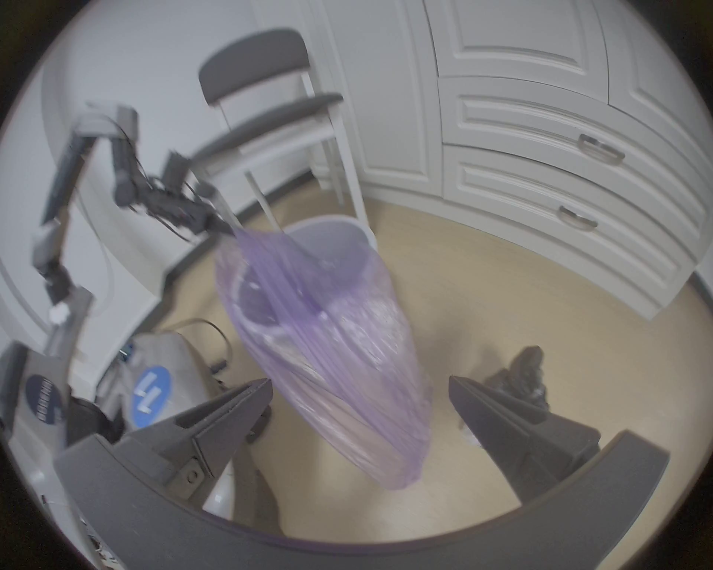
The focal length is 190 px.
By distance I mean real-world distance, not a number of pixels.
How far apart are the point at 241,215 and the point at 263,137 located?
35.75 inches

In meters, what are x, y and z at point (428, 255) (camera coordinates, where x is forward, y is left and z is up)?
(0.549, -0.215, 0.091)

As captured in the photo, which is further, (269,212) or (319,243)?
(269,212)

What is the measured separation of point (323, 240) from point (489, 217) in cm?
51.1

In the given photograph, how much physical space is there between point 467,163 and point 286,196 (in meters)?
1.11

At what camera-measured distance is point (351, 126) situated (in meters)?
0.61

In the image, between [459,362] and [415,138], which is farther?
[415,138]

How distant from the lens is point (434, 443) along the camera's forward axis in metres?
0.26

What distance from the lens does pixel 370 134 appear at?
587mm

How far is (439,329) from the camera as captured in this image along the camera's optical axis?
1.307 feet

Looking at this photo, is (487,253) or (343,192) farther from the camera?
(343,192)

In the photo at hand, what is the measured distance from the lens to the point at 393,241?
2.046ft

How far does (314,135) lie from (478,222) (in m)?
0.54

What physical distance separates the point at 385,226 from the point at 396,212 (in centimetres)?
10.3

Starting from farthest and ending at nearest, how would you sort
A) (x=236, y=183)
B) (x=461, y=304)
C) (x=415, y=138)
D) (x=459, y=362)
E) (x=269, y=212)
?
1. (x=236, y=183)
2. (x=269, y=212)
3. (x=415, y=138)
4. (x=461, y=304)
5. (x=459, y=362)

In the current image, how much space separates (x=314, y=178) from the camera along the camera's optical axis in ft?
4.10

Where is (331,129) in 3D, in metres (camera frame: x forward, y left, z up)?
(0.355, 0.055, 0.348)

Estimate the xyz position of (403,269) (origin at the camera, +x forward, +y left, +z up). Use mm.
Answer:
(534, -132, 45)

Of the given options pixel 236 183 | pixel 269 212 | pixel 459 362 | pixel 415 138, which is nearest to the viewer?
pixel 459 362

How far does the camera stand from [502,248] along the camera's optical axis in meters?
0.49

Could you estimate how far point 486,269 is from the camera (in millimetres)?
463

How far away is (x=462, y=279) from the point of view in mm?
464

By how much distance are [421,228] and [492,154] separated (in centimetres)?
32.6
